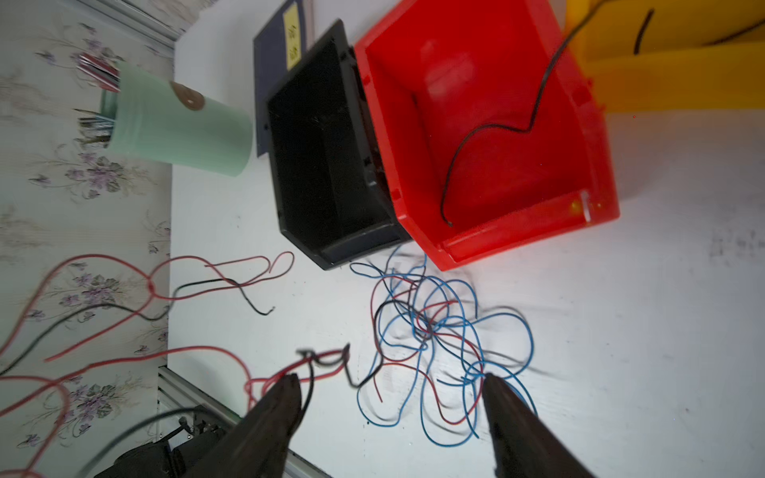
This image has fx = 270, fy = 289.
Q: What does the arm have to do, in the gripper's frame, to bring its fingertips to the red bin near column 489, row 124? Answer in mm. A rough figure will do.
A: right: 85 mm; up: 66 mm; forward: 179 mm
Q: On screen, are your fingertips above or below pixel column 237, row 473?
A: above
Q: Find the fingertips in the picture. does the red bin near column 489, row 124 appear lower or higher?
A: higher
